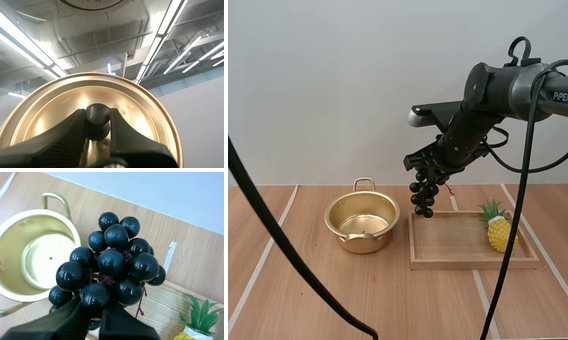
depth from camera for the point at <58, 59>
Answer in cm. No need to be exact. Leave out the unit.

194

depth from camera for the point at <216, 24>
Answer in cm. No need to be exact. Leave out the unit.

233

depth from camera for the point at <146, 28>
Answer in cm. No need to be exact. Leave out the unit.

189

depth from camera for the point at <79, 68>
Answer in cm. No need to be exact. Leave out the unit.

299

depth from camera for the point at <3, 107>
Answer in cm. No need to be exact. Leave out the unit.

309

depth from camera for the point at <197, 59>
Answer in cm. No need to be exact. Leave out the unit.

424

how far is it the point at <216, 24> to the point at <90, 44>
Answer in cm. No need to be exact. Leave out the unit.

219

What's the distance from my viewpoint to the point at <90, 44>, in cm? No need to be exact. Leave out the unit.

184

